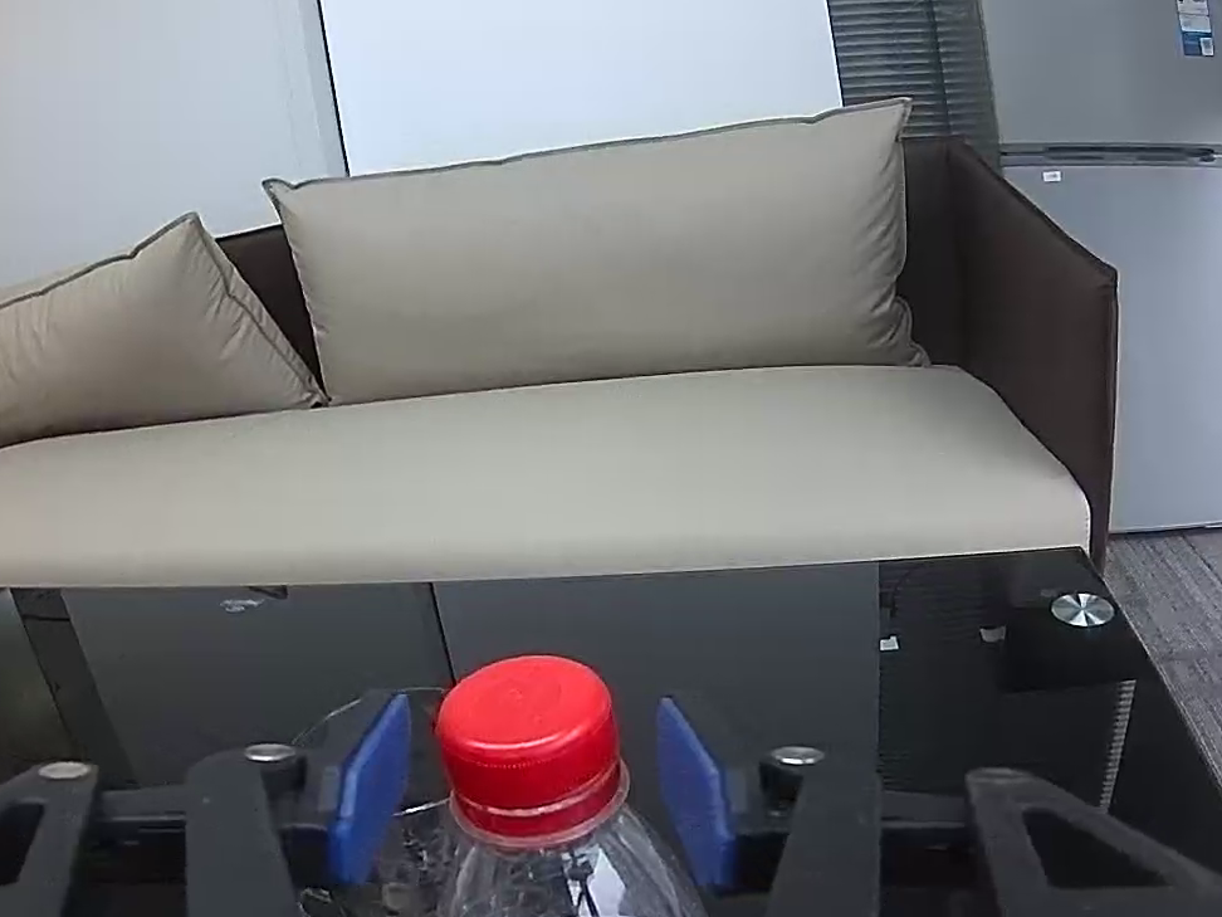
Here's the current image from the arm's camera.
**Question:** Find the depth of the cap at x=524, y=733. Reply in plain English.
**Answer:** Estimated at 17.4 centimeters.

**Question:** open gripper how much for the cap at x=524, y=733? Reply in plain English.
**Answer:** My estimate is 3.4 centimeters.

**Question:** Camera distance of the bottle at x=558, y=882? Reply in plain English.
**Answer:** 18.1 centimeters, roughly.

